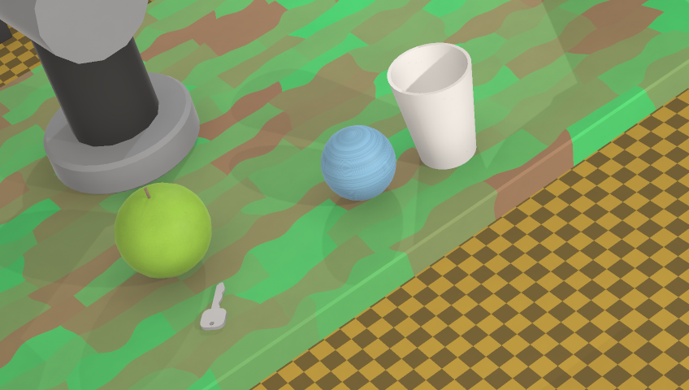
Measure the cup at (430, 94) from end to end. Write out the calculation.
Actual size ≈ 10.6 cm
Endpoints: (428, 44), (435, 168)
Size in the image = √((435 - 428)² + (168 - 44)²) = 124 px
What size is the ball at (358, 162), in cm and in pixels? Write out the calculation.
Actual size ≈ 6.2 cm
Endpoints: (358, 125), (358, 200)
Size in the image = 200 - 125 = 75 px
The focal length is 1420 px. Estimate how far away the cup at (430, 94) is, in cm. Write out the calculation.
Distance = focal length · actual size / size in the image = 1420 · 10.6 / 124 = 121.4 cm
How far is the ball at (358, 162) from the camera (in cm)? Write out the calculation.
Distance = focal length · actual size / size in the image = 1420 · 6.2 / 75 = 117.4 cm
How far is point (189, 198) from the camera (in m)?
1.17
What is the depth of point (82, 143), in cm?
130.7
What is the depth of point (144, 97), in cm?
129.2
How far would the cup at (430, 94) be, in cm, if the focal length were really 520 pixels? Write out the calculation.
Distance = focal length · actual size / size in the image = 520 · 10.6 / 124 = 44.5 cm
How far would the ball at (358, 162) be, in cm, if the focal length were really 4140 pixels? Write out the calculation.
Distance = focal length · actual size / size in the image = 4140 · 6.2 / 75 = 342.2 cm
